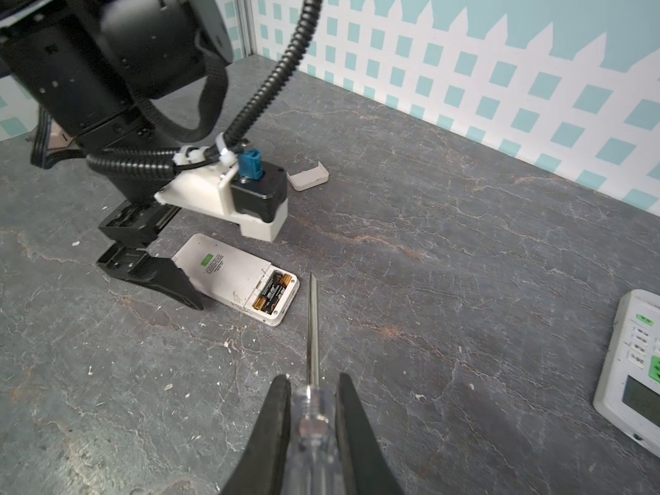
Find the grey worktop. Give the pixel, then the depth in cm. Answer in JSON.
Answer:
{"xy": [481, 257], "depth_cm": 33.7}

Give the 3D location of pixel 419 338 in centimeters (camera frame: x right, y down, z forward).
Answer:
(8.4, 8.0, 27.5)

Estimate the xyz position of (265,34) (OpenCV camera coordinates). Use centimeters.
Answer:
(-17.7, -54.3, 72.2)

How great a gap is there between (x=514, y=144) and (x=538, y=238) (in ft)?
0.697

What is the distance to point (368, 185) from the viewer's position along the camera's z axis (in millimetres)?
408

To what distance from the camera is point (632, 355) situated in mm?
259

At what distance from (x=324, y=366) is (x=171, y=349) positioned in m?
0.143

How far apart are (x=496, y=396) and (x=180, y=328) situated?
29.0cm

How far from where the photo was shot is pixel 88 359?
0.244m

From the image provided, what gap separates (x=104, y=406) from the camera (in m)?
0.223

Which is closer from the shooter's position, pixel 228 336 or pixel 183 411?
pixel 183 411

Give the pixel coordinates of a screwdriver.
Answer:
[314, 330]

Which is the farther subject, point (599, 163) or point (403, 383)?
point (599, 163)

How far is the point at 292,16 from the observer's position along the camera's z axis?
64.1 centimetres

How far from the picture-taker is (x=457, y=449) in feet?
0.736

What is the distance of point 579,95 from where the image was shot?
406mm

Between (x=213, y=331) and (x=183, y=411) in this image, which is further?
(x=213, y=331)

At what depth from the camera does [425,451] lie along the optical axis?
0.727ft

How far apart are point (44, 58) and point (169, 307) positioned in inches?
8.21
